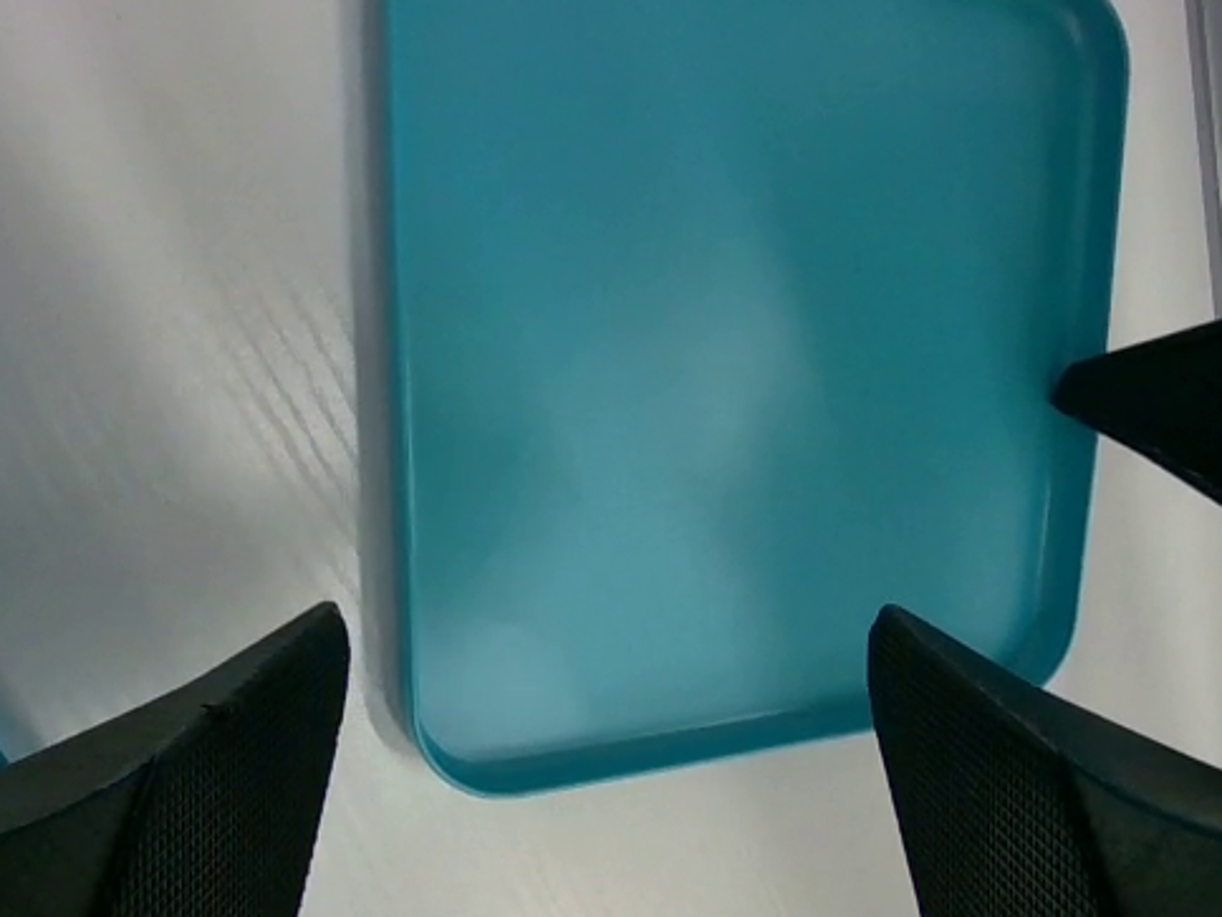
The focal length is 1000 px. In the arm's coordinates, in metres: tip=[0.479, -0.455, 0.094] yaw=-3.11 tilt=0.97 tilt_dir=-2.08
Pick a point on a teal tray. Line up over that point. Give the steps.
Teal tray: at (758, 183)
Where the gripper would land: (412, 577)
Offset right in the picture ~ 0.086 m
Offset up in the picture ~ 0.088 m
Picture right, in the arm's axes = (cos(yaw), sin(yaw)) = (cos(-3.11), sin(-3.11)) = (-1.000, -0.032)
Picture up, in the arm's axes = (-sin(yaw), cos(yaw)) = (0.032, -1.000)
Move = offset right * picture right + offset up * picture up = 0.086 * (-1.000, -0.032) + 0.088 * (0.032, -1.000) = (-0.083, -0.091) m
Goal = tip + move = (0.479, -0.455) + (-0.083, -0.091) = (0.396, -0.546) m
Distance to move = sqrt((-0.083)**2 + (-0.091)**2) = 0.123 m
Already lined up (within 0.02 m)? 0.123 >= 0.02, so no
